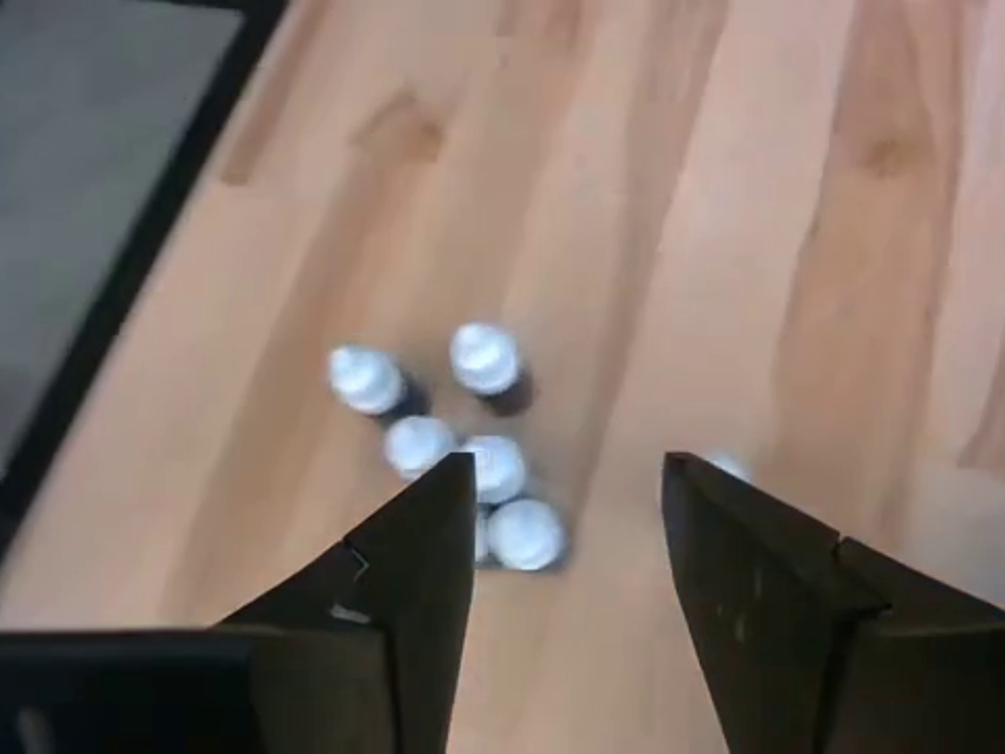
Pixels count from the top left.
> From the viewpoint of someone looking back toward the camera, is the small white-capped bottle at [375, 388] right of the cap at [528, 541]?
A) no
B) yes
B) yes
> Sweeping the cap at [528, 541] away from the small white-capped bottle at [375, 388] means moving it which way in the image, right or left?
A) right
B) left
A) right
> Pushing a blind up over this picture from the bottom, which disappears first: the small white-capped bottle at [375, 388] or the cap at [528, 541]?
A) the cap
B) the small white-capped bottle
A) the cap
